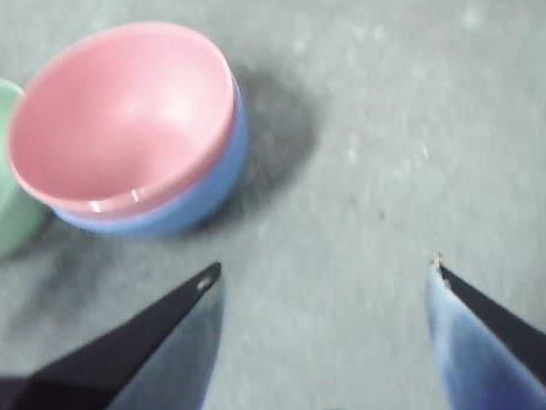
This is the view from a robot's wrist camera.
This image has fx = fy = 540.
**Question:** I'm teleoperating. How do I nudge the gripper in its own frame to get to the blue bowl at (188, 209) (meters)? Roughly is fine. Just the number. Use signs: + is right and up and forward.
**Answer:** -0.08, -0.07, 0.18

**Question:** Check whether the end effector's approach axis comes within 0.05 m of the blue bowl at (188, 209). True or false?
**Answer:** false

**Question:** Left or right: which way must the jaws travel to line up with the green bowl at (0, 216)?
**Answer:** left

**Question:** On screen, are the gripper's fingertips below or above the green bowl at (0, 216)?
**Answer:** below

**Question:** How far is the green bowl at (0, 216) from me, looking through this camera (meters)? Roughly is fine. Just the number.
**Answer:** 0.37

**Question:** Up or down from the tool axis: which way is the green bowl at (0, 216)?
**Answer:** down

